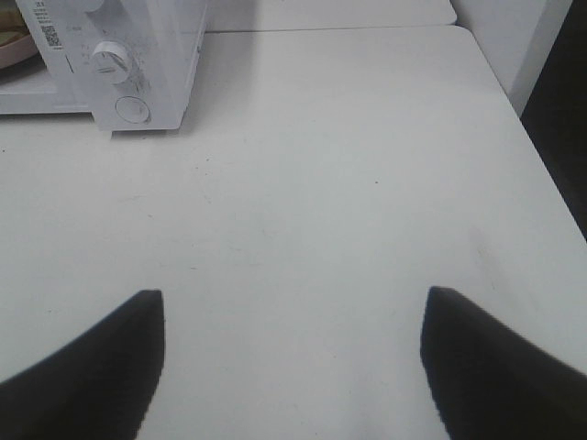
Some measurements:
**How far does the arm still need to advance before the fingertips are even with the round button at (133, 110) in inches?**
16.0 inches.

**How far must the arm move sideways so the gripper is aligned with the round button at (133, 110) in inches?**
Left 6.5 inches.

